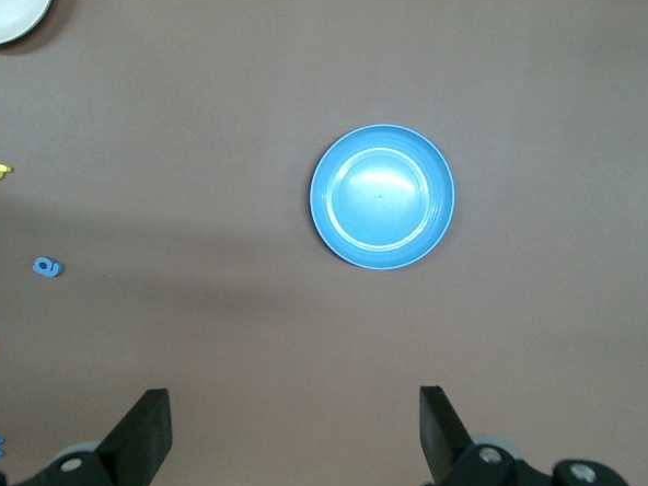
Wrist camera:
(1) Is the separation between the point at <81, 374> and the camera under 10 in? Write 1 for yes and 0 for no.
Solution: 0
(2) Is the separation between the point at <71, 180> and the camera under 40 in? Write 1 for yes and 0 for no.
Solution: 1
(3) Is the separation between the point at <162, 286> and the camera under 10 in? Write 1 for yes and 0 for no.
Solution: 0
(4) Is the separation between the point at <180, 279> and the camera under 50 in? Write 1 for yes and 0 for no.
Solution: 1
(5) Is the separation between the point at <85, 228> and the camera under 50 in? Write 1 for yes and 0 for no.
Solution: 1
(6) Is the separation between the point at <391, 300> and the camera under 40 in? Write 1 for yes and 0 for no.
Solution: 1
